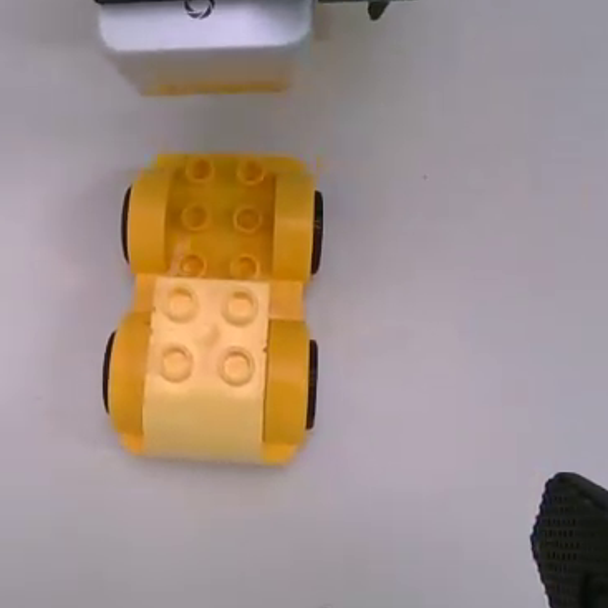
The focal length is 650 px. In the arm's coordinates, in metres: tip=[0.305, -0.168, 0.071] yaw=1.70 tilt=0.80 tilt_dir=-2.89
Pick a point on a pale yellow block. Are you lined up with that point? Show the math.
Pale yellow block: at (204, 373)
Spot straight below the gripper: (271, 509)
Error right in the image: about -0.015 m
Error up in the image: about 0.033 m
Image right, in the arm's axes = (cos(yaw), sin(yaw)) = (cos(1.70), sin(1.70)) = (-0.129, 0.992)
Image up, in the arm's axes = (-sin(yaw), cos(yaw)) = (-0.992, -0.129)
Move = error right * image right + error up * image up = -0.015 * (-0.129, 0.992) + 0.033 * (-0.992, -0.129) = (-0.031, -0.019) m
Target = tip + move = (0.305, -0.168) + (-0.031, -0.019) = (0.274, -0.187) m
Length of the move = sqrt((-0.031)^2 + (-0.019)^2) = 0.036 m
Lined up (within 0.02 m)? 0.036 >= 0.02, so no
